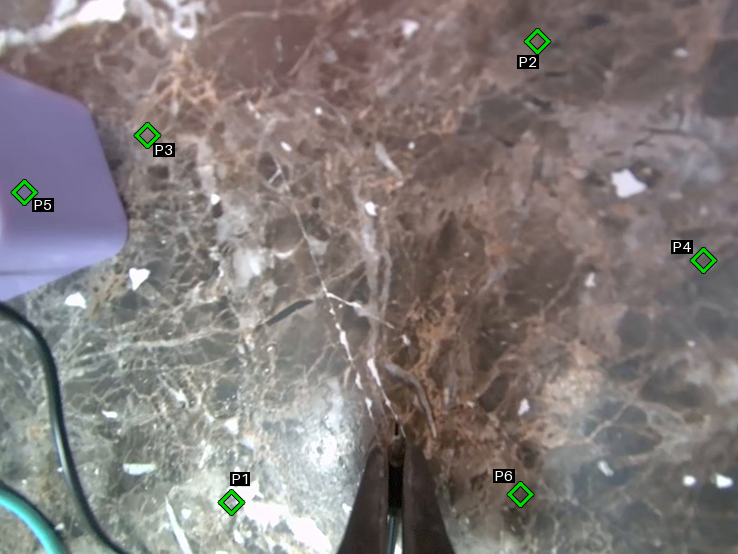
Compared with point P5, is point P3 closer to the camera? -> no
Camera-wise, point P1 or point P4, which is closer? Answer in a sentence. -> Point P4 is in front.
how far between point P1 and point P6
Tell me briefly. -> Best guess: 98 millimetres.
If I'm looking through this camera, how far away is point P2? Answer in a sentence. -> Its depth is about 77 millimetres.
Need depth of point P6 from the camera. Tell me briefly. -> Close to 88 millimetres.
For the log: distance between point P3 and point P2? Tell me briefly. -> roughly 117 millimetres
